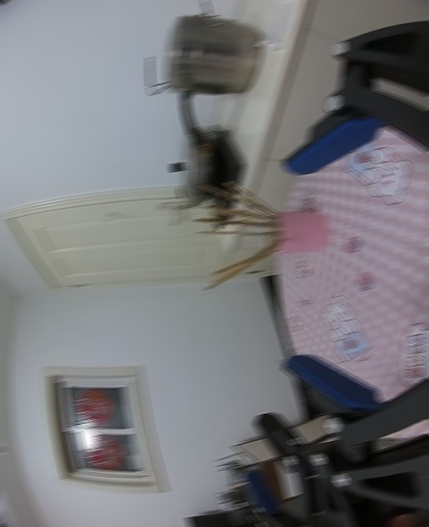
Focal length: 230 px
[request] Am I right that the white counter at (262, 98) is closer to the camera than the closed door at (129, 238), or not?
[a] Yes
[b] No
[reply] a
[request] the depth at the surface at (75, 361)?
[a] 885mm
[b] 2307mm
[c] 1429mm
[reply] c
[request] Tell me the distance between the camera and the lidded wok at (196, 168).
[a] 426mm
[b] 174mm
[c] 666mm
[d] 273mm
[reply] c
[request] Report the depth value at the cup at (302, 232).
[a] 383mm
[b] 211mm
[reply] a
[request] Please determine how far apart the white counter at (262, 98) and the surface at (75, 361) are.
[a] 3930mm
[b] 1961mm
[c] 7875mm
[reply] b
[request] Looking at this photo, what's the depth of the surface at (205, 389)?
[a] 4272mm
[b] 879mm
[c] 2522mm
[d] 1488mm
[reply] d
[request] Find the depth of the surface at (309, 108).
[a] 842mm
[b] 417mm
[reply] b
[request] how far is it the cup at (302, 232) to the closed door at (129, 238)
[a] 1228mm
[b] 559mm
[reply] a
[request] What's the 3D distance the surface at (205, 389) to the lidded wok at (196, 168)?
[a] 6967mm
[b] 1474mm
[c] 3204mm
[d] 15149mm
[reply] b
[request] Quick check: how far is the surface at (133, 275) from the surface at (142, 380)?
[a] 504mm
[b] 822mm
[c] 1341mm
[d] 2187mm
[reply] b
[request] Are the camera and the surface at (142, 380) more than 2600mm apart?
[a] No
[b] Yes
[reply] a
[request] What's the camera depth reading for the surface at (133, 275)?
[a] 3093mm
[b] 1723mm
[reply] b
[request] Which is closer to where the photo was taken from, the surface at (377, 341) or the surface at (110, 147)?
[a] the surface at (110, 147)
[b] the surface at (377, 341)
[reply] b
